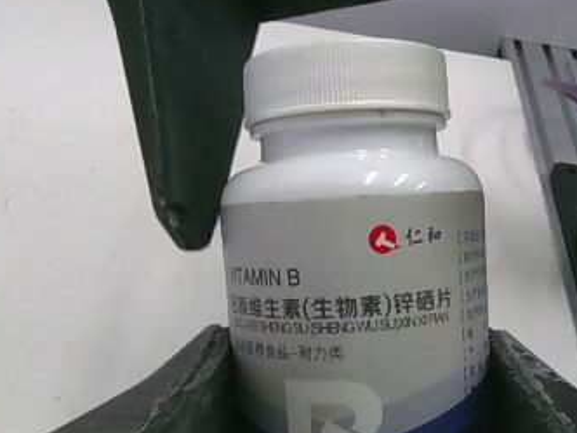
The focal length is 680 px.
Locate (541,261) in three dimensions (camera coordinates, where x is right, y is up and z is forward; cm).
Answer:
(16.5, -2.9, 42.9)

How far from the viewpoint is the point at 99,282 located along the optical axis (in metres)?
0.384

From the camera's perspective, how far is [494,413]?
0.126m

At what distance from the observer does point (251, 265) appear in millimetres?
117

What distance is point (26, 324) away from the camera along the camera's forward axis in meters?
0.360

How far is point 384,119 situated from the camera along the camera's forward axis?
114 millimetres

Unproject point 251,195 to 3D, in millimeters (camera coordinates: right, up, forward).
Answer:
(-6, 3, 117)

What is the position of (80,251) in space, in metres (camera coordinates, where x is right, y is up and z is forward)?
(-0.117, -0.020, 0.401)

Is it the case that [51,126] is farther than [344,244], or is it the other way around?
[51,126]

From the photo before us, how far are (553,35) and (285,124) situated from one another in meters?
0.623

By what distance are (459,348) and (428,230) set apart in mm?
21

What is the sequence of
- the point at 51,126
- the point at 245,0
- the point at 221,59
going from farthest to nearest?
the point at 51,126 > the point at 245,0 > the point at 221,59

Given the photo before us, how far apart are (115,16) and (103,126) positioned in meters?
0.374

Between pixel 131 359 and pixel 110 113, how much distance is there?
0.213 metres

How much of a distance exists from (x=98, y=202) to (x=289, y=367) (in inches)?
13.43

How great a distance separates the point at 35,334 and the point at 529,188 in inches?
13.34

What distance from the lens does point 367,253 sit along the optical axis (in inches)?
4.25

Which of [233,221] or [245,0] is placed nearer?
[233,221]

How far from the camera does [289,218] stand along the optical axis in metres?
0.111

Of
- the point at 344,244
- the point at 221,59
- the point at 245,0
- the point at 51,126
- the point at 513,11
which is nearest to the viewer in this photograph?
the point at 344,244

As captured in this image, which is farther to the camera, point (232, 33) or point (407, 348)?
point (232, 33)

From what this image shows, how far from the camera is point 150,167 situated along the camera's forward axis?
4.98 inches

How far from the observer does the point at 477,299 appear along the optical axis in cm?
11.9
